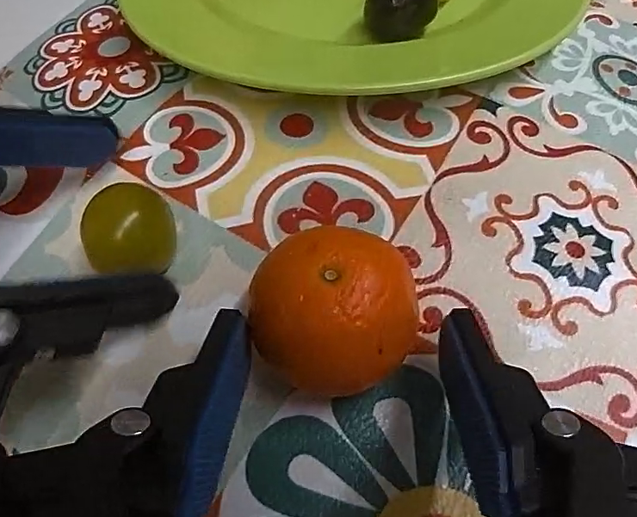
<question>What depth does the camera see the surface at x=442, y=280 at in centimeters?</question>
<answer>about 14.5 centimetres</answer>
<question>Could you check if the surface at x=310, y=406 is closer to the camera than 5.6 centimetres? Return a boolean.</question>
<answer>false</answer>
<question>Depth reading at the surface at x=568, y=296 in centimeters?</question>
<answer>about 13.9 centimetres</answer>
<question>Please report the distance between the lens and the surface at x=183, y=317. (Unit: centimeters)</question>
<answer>about 14.5 centimetres</answer>
